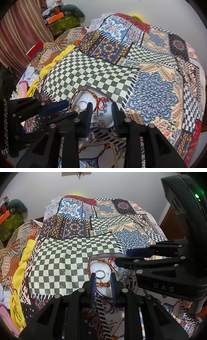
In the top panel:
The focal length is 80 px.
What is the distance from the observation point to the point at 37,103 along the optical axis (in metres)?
0.102

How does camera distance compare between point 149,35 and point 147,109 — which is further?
point 149,35

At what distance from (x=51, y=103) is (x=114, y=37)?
1.106ft

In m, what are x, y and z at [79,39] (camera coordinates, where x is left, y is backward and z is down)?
(0.208, -0.673, -0.449)

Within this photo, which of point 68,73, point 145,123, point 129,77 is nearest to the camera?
point 145,123

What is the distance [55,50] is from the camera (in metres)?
0.629

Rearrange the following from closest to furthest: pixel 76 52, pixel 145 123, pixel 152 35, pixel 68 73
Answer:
pixel 145 123 < pixel 68 73 < pixel 76 52 < pixel 152 35

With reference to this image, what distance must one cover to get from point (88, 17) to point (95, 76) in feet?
4.868

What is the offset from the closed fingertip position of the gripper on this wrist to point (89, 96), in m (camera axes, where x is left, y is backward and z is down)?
(0.026, -0.039, -0.012)

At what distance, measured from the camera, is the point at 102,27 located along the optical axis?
0.965 feet

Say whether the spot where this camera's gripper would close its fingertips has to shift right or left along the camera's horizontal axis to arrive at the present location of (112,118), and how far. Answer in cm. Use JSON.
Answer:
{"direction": "right", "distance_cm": 1.9}

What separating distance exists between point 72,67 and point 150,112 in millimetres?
239

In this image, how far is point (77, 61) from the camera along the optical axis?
0.818 feet

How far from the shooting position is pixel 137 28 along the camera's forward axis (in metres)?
0.333

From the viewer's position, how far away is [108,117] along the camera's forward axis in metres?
0.139

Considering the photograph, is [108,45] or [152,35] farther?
[152,35]

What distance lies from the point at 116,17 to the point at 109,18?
4.8cm

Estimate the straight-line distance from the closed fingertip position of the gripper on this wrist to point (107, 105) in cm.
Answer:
2.8

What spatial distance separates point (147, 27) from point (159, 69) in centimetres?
41.0

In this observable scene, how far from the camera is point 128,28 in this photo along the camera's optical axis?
315mm

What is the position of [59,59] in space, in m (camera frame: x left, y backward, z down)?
(0.204, -0.345, -0.129)

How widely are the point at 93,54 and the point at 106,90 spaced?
173 mm

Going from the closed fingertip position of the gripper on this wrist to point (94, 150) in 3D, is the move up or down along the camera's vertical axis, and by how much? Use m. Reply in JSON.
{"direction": "down", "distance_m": 0.087}

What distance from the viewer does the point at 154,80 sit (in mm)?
174

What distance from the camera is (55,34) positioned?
1.158 metres

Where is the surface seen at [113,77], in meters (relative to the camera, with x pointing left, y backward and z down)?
(-0.032, -0.202, -0.021)
